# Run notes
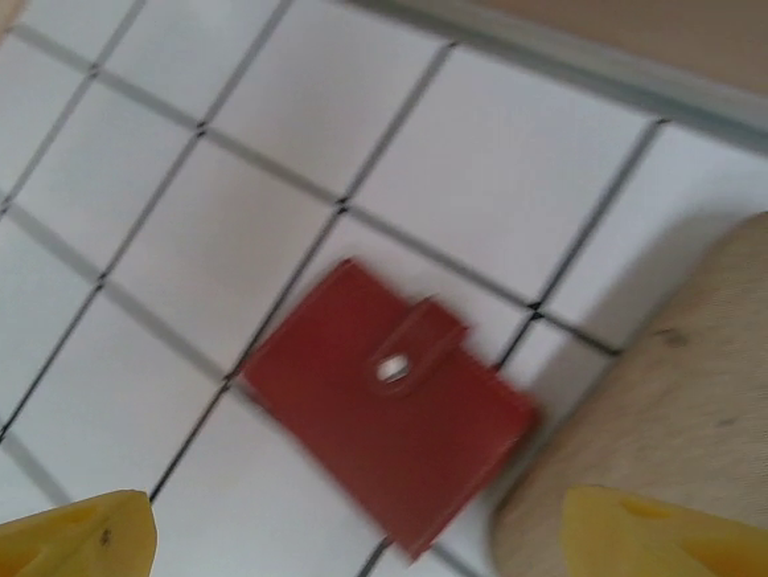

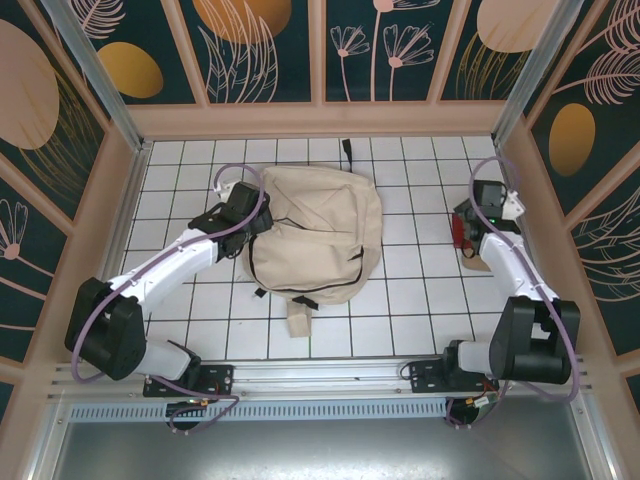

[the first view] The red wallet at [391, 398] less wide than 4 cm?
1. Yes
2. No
2

